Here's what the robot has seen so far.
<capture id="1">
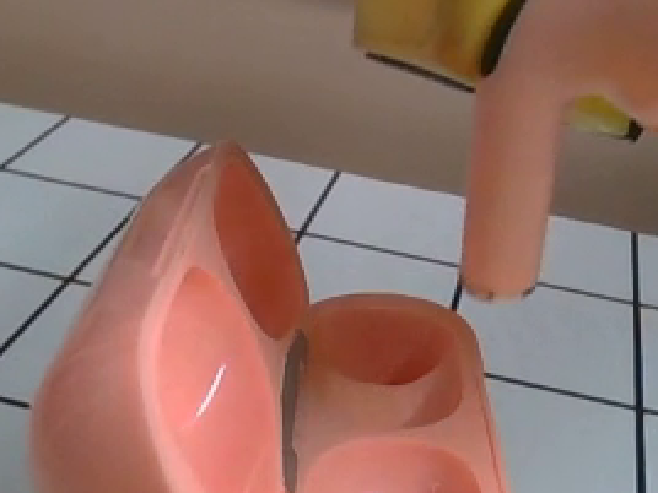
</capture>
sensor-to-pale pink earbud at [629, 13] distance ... 0.06 m.
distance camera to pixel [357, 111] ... 0.71 m.
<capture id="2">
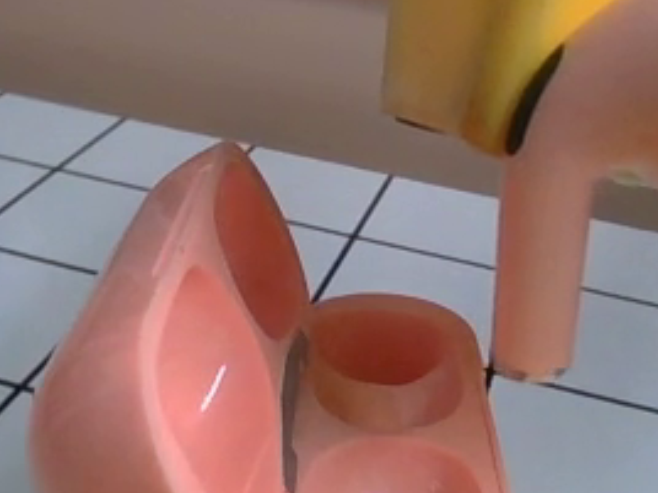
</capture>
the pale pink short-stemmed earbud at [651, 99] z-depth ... 0.06 m.
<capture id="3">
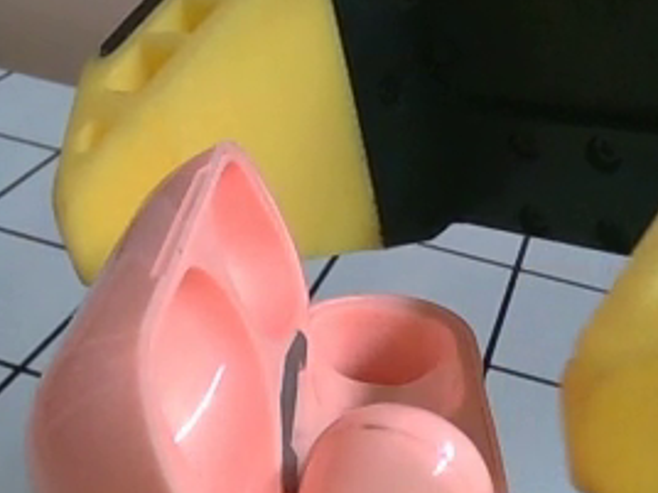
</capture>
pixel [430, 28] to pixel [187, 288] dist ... 0.11 m.
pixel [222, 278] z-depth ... 0.09 m.
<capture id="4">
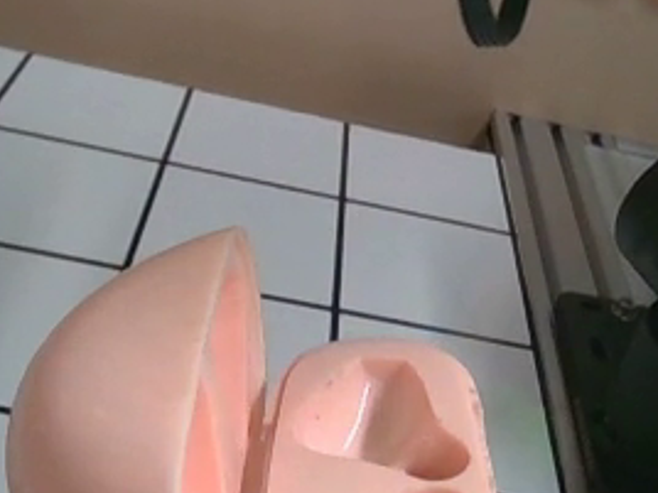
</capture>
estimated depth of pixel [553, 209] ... 0.59 m.
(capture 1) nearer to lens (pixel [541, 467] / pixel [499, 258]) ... Pixel [499, 258].
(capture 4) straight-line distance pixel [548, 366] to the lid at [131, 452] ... 0.42 m.
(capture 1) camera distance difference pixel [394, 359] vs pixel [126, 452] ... 0.05 m.
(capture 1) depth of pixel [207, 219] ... 0.09 m.
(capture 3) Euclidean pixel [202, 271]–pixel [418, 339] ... 0.04 m.
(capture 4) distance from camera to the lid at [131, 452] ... 0.06 m.
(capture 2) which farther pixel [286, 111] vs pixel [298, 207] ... Pixel [286, 111].
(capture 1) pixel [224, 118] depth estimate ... 0.74 m.
